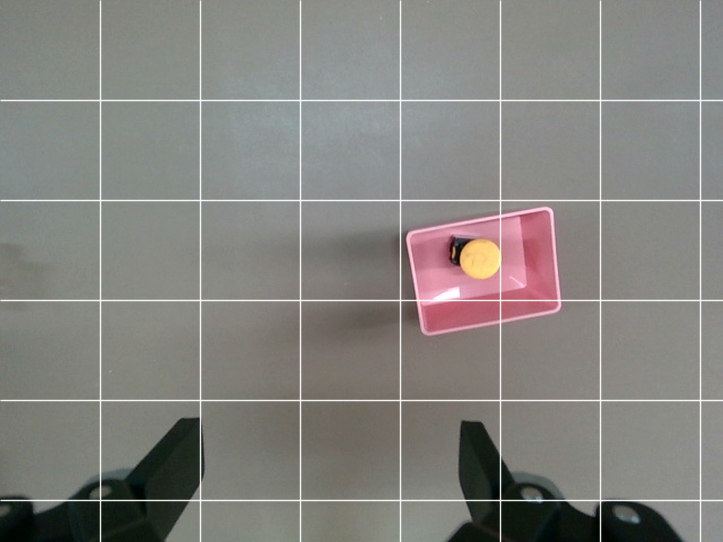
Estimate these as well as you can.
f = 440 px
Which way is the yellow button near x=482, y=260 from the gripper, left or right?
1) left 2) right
2) right
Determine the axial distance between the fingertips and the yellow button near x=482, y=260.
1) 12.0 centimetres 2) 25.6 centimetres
2) 25.6 centimetres
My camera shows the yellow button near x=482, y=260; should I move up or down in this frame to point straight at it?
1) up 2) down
1) up
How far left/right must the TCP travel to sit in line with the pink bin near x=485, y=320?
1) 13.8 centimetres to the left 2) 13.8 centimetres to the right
2) 13.8 centimetres to the right
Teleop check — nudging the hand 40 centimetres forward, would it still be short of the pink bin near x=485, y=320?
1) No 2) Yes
1) No
